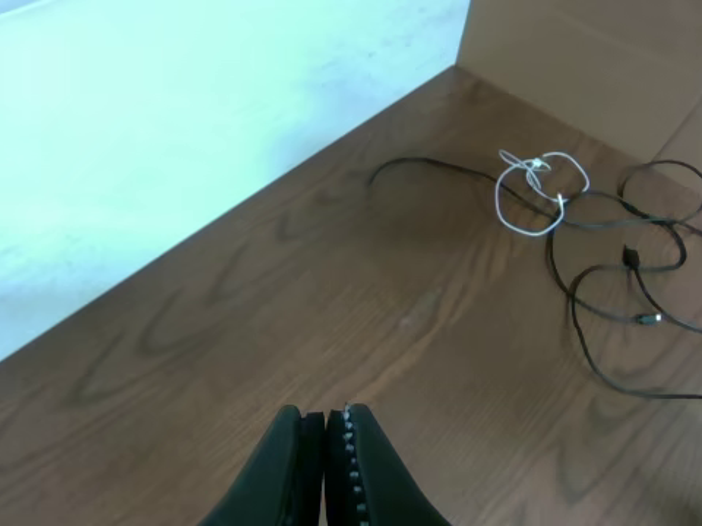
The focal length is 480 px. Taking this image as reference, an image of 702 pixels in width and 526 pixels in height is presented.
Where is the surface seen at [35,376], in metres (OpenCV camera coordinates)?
(-0.375, 0.135, 0.540)

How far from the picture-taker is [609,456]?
54.5 centimetres

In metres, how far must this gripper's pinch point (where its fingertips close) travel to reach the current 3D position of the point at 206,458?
0.47

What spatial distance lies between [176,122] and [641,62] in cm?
70.1

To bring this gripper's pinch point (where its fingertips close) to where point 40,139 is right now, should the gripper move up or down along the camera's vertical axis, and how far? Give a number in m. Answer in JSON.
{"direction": "up", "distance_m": 0.150}

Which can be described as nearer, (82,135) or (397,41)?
(82,135)

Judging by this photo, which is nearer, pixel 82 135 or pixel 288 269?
pixel 82 135

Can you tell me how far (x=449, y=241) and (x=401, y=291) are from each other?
118mm

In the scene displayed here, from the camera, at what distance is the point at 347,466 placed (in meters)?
0.08

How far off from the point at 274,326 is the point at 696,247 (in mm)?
641

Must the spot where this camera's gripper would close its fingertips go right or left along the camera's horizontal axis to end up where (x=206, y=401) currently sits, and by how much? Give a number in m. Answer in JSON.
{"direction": "left", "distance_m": 0.161}

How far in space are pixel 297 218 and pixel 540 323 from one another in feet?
1.21

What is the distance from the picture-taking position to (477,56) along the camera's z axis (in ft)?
3.07

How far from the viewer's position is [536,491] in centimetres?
51.7

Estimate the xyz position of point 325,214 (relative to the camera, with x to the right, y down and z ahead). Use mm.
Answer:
(-40, -74, 723)

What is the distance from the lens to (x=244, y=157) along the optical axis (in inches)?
26.23

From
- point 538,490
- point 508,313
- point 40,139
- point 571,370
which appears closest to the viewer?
point 40,139

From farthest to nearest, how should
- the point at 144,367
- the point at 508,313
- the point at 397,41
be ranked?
1. the point at 397,41
2. the point at 508,313
3. the point at 144,367

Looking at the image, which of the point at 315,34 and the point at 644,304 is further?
the point at 644,304

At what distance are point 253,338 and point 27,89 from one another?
1.162 feet

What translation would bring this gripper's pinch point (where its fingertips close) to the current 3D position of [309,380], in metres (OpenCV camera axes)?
(-0.044, 0.107, 0.473)

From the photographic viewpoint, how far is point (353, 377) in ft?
1.88

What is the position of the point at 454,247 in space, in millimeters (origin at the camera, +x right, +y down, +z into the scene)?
(149, -22, 703)

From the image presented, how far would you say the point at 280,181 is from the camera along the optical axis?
0.76 metres

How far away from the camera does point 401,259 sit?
683 millimetres

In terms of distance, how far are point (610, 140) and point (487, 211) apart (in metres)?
0.30

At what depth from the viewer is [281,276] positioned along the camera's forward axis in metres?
0.65
